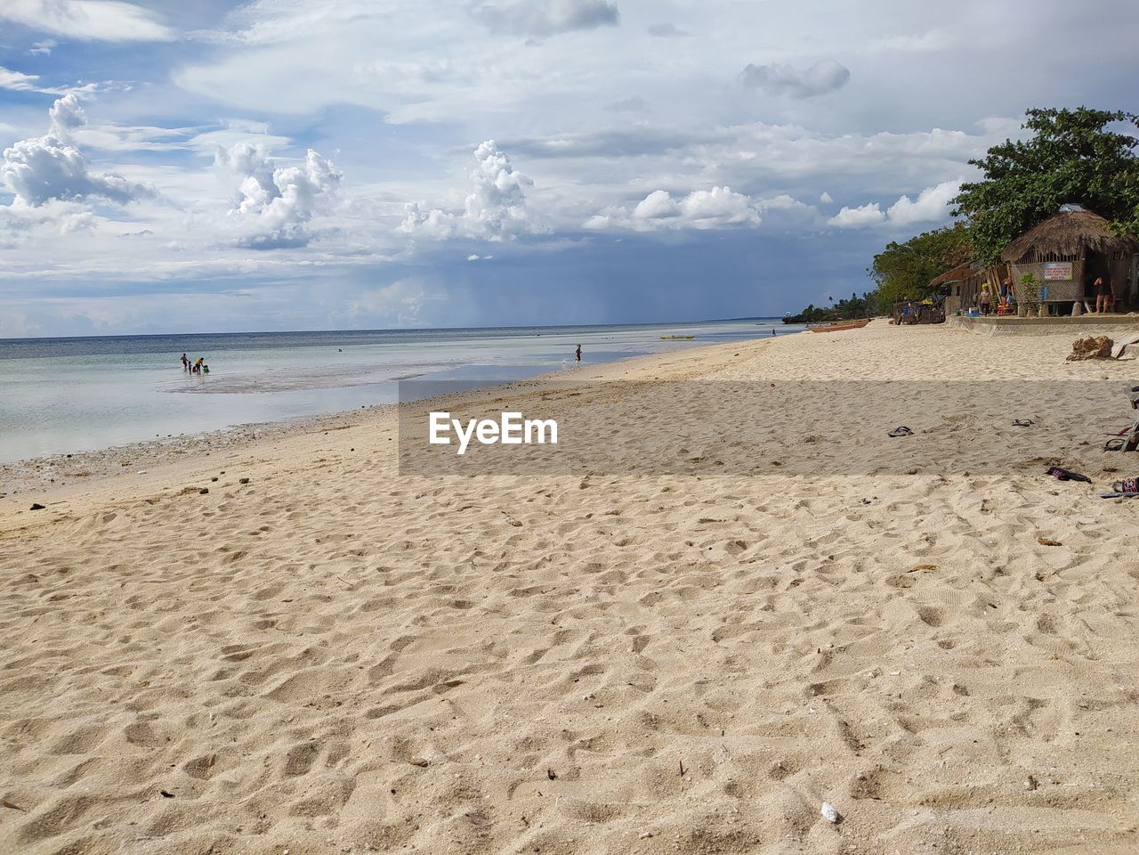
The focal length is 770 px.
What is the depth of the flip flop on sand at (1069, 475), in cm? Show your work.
Edge pixels: (1047, 470), (1092, 482)
True span ≈ 36.0 cm
Span in pixels = sqrt((1092 - 1047)^2 + (482 - 470)^2) = 47 px
Distance from the camera = focal length * true span / span in pixels = 770 * 36.0 / 47 = 589.8 cm
